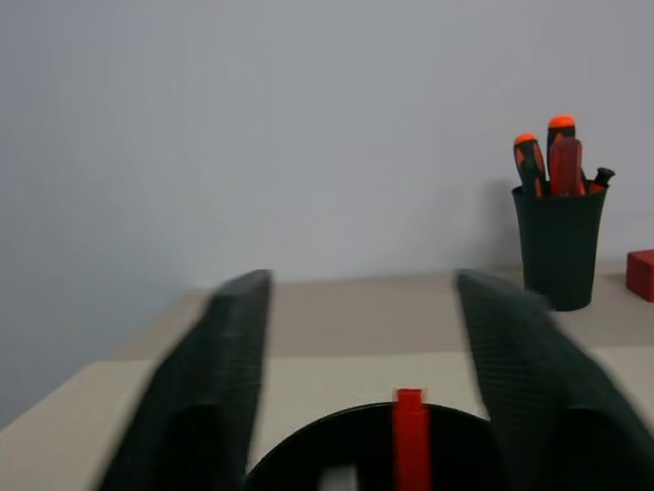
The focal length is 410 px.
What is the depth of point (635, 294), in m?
0.421
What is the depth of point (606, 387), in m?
0.063
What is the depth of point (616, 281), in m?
0.447
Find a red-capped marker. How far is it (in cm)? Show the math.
Pixel: (409, 440)
Opposite edges: (394, 440), (428, 439)
Apparent span = sqrt((428 - 394)^2 + (440 - 439)^2) = 34 px
True span ≈ 1.2 cm
Distance from the camera = focal length * true span / apparent span = 410 * 1.2 / 34 = 14.5 cm
